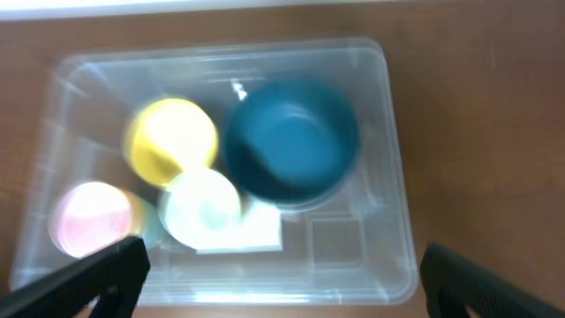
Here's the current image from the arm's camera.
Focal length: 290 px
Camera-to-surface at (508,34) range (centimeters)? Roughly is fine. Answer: Around 49cm.
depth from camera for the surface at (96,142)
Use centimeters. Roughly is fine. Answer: Depth: 44cm.
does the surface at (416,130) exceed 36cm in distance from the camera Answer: Yes
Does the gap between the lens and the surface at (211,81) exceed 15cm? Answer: Yes
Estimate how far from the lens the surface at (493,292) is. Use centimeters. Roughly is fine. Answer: I'd estimate 6cm.
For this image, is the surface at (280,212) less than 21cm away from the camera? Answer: No
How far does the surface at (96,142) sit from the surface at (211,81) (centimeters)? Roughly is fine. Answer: My estimate is 22cm.
